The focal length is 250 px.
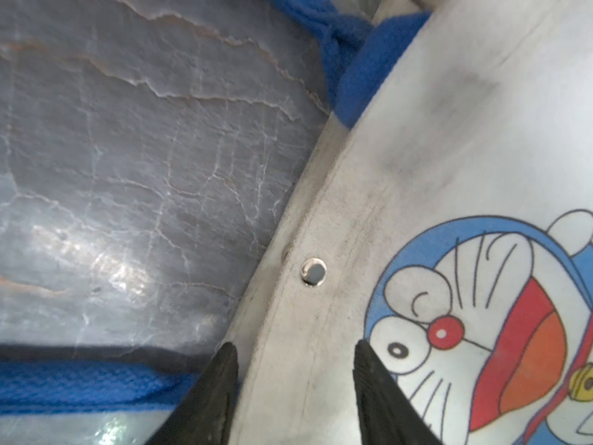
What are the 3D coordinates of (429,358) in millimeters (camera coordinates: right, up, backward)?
(63, -60, -121)

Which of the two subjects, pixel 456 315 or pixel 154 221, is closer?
pixel 154 221

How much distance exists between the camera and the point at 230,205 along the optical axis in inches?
3.96

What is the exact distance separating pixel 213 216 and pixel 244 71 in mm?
52

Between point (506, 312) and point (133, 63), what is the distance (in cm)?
18.5

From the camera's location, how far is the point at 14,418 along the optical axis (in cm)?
9.0

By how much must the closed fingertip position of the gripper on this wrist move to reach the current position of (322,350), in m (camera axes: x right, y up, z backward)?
(0.012, -0.001, -0.009)

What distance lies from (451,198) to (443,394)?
3.44 inches

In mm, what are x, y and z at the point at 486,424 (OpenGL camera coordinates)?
(95, -94, -129)

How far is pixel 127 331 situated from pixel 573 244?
7.74 inches

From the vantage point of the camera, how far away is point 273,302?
92mm

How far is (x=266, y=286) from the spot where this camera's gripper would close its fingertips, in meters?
0.028

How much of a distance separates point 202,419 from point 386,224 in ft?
0.294

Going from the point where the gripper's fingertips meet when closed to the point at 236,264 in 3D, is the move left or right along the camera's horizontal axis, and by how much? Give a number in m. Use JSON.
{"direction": "left", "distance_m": 0.024}

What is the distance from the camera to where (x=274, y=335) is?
0.093 metres

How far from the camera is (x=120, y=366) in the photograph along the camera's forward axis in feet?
0.324

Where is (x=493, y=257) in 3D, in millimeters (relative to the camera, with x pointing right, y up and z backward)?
(93, -15, -120)

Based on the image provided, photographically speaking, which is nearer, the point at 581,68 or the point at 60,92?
the point at 60,92

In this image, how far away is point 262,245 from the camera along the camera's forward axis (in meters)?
0.109

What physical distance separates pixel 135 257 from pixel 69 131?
0.043 m

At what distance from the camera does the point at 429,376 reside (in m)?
0.122

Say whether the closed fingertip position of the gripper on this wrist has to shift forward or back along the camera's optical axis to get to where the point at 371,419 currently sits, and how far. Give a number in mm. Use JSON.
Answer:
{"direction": "back", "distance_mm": 22}

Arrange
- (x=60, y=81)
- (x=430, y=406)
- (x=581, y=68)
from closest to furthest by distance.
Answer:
1. (x=60, y=81)
2. (x=581, y=68)
3. (x=430, y=406)

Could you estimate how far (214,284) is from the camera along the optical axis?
10.5cm

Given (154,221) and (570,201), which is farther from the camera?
(570,201)

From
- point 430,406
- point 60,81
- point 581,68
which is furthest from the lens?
point 430,406

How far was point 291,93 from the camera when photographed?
0.098m
